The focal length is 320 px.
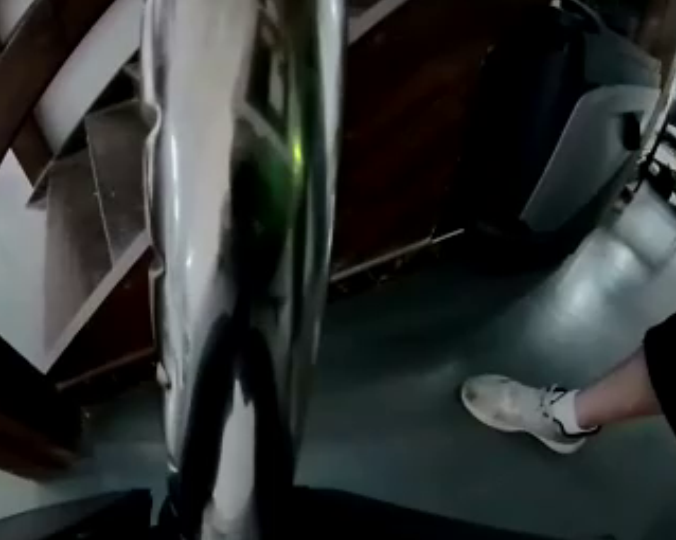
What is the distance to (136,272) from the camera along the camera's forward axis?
44.3cm

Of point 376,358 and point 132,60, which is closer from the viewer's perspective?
point 376,358

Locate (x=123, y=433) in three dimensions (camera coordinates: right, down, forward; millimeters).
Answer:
(-425, 336, 500)

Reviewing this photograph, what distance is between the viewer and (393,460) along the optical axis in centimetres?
58.7

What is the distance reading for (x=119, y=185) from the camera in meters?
0.654

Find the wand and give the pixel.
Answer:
(238, 109)

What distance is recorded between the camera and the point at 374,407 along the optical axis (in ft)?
2.148

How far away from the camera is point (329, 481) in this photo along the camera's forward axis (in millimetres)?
538

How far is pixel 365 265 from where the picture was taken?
2.608 ft

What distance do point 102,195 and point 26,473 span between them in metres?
0.666

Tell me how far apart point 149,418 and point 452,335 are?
2.403 feet

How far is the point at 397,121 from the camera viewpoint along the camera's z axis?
588mm

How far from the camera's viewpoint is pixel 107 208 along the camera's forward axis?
0.587 meters

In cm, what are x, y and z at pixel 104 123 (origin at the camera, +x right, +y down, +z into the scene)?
(-81.1, -60.6, 97.3)

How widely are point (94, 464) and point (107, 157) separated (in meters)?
0.838

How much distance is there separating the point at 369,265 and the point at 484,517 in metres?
0.589

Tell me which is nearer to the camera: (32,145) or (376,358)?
(376,358)

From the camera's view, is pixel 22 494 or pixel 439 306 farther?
pixel 439 306
